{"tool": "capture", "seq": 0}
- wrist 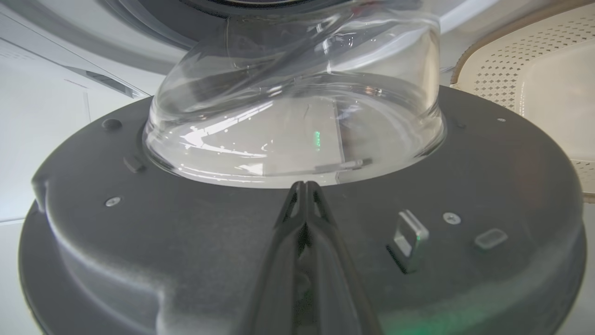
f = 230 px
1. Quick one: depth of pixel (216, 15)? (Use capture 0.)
28.0 centimeters
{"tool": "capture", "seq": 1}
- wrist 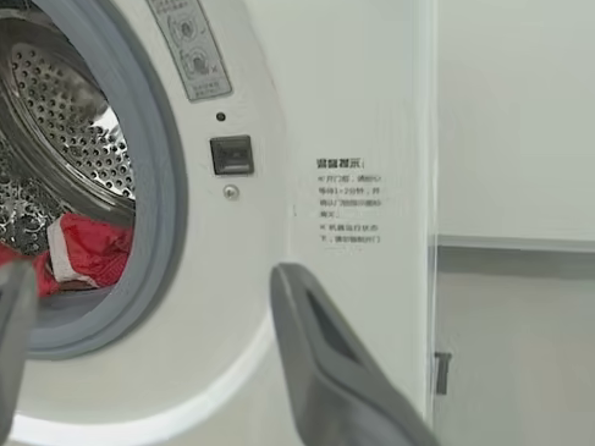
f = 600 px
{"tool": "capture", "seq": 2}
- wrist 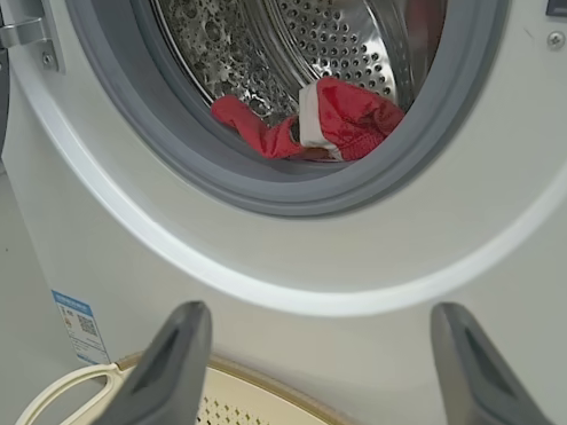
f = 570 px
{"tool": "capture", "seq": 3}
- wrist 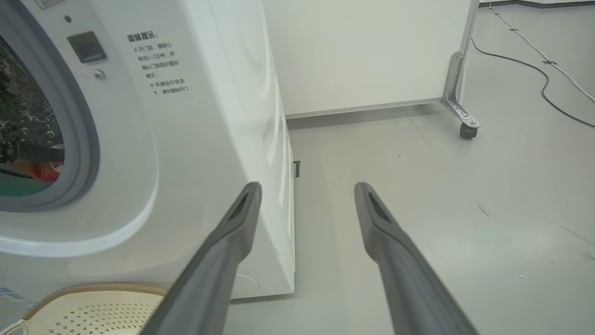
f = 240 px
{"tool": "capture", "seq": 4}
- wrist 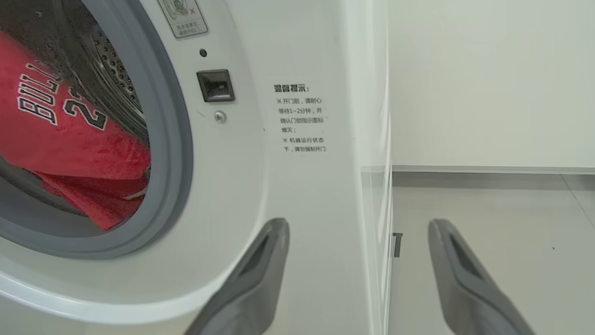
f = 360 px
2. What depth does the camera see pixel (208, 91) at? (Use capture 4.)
23.6 centimeters
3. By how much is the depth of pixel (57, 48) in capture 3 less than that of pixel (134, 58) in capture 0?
11.0 centimeters
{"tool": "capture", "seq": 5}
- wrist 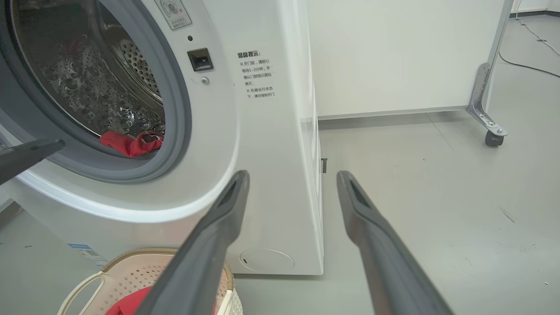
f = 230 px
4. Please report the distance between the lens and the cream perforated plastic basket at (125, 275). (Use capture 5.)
42.0 centimeters
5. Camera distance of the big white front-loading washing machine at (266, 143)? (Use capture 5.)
24.7 centimeters
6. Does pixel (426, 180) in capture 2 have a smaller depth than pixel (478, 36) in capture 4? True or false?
True
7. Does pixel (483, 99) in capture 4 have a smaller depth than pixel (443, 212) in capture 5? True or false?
False
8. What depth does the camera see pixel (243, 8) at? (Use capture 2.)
67.8 centimeters
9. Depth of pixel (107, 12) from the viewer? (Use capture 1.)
27.0 centimeters
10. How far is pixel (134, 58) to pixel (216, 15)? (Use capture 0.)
11.3 centimeters
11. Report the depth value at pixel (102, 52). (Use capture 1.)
27.6 centimeters
